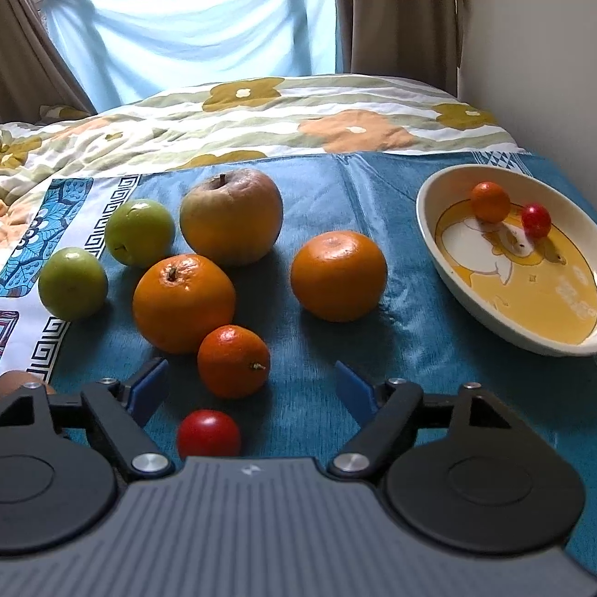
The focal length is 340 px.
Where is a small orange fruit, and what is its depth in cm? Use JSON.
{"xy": [233, 359], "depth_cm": 16.8}
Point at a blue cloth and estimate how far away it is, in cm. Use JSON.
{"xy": [419, 336], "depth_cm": 18.9}
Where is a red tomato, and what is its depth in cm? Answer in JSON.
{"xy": [205, 432], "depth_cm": 14.9}
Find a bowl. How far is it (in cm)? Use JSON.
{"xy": [537, 274], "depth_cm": 19.9}
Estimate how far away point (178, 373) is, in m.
0.201
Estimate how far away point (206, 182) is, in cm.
23.9
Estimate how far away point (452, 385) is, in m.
0.163
